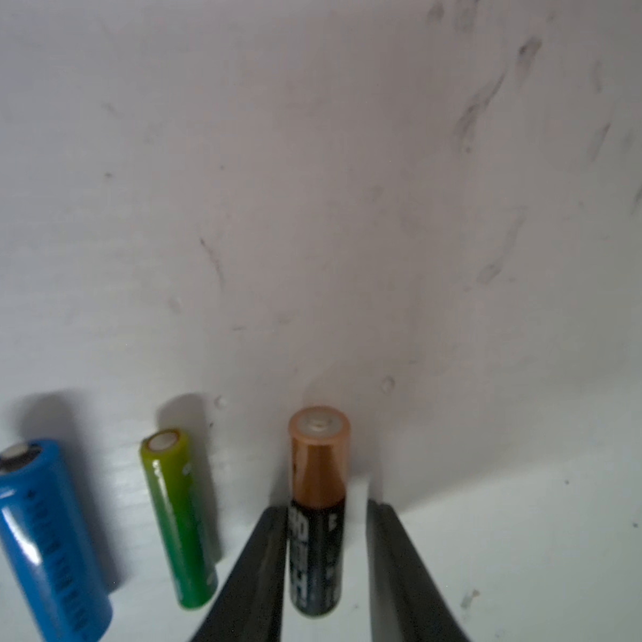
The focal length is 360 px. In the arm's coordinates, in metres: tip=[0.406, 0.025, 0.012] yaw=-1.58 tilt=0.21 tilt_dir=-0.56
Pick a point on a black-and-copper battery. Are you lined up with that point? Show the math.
Black-and-copper battery: at (318, 472)
Where the gripper would land: (324, 524)
Gap right in the picture ≈ -0.003 m
Gap up in the picture ≈ 0.026 m
Picture right, in the arm's axes = (cos(yaw), sin(yaw)) = (cos(-1.58), sin(-1.58)) = (-0.009, -1.000)
Picture up, in the arm's axes = (-sin(yaw), cos(yaw)) = (1.000, -0.009)
Move = gap right × picture right + gap up × picture up = -0.003 × (-0.009, -1.000) + 0.026 × (1.000, -0.009) = (0.026, 0.003) m
Goal = tip + move = (0.406, 0.025) + (0.026, 0.003) = (0.432, 0.028) m
Distance to move = √(0.026² + 0.003²) = 0.026 m
Lined up (within 0.02 m)? 0.026 ≥ 0.02, so no
